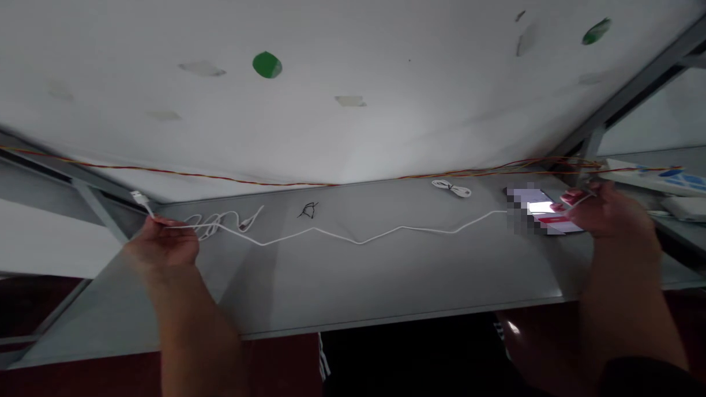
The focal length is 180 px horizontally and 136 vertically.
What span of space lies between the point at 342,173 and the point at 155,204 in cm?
56.2

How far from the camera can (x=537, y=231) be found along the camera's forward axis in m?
0.368

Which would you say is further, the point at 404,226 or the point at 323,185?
the point at 323,185

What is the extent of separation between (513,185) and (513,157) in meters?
0.101

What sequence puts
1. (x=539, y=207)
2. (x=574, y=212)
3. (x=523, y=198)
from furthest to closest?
(x=523, y=198) > (x=539, y=207) > (x=574, y=212)

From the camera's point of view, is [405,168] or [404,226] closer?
[404,226]

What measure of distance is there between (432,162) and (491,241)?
11.39 inches

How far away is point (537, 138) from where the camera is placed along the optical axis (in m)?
0.415

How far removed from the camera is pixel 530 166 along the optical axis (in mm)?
493

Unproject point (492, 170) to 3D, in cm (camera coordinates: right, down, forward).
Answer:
(38.5, -10.2, 48.0)

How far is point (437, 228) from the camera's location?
38.5 centimetres

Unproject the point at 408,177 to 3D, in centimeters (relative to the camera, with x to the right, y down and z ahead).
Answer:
(16.1, -7.9, 52.4)

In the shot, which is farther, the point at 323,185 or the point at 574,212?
the point at 323,185

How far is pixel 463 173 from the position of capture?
49.0 centimetres

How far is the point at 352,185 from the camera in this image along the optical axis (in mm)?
521

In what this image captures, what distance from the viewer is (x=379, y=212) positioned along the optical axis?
438mm

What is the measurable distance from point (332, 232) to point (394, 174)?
26.6cm

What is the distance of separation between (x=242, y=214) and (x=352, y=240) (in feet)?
1.020

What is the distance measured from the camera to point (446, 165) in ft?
1.634

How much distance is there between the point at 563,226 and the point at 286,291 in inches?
22.64

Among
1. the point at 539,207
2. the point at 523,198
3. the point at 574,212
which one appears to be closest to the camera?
the point at 574,212

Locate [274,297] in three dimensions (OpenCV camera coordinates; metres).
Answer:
(-0.139, 0.236, 0.347)

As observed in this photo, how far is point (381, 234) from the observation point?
39.8 cm
